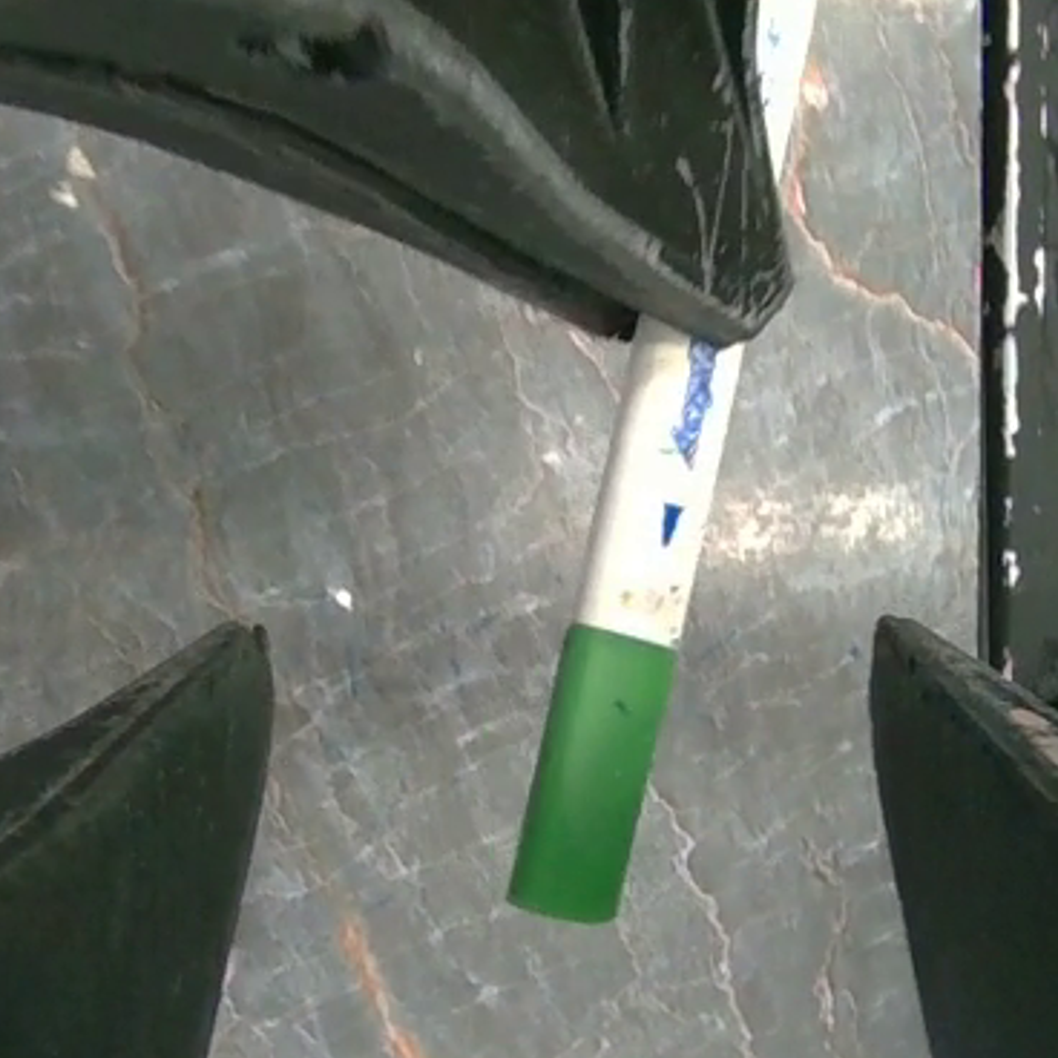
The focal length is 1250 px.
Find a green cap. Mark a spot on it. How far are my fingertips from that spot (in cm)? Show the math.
Where the fingertips would meet: at (566, 651), depth ≈ 14.9 cm
Green cap: at (610, 700), depth ≈ 13.1 cm
Ahead = object depth - fingertip depth = 13.1 - 14.9 = -1.8 cm
Right of the fingertips ≈ 0.5 cm
Down from the fingertips ≈ 0.3 cm
Total distance = sqrt(ahead^2 + right^2 + down^2) = sqrt((-1.8)^2 + 0.5^2 + 0.3^2) = 1.9 cm
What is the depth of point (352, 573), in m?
0.289
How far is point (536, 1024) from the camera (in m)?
0.315
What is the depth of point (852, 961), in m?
0.330
